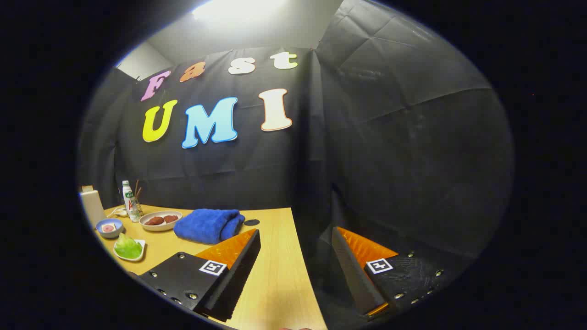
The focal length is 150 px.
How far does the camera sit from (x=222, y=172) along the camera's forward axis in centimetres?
59.0

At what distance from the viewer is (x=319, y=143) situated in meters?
0.648

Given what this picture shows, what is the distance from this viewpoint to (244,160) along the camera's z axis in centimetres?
60.5

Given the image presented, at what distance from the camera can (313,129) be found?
0.646 metres

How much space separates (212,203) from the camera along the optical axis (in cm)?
58.1

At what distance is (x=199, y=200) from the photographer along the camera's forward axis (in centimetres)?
56.9

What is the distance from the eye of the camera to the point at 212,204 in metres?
0.580

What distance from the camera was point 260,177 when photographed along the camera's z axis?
0.616 meters
